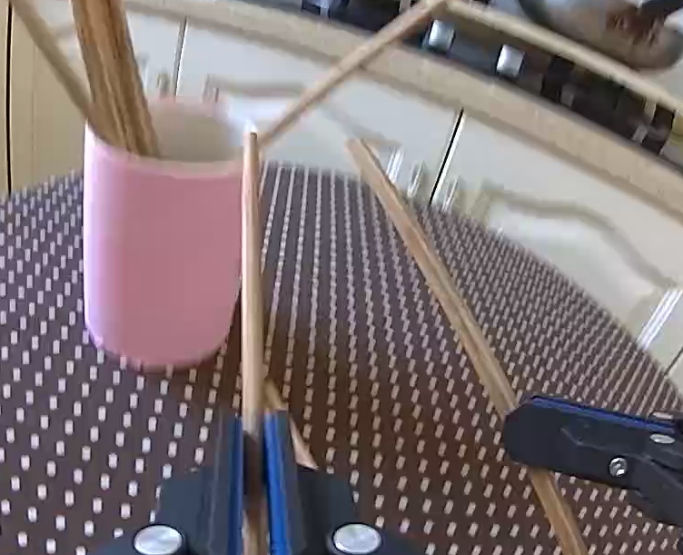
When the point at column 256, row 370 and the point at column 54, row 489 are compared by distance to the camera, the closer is the point at column 256, row 370.
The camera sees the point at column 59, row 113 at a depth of 89 centimetres.
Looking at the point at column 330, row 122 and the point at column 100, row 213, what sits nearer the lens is the point at column 100, row 213.
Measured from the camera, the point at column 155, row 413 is 24 centimetres away.
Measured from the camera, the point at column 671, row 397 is 38 centimetres away.
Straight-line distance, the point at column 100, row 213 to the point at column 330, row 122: 53 centimetres.
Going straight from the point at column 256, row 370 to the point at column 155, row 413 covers 13 centimetres.
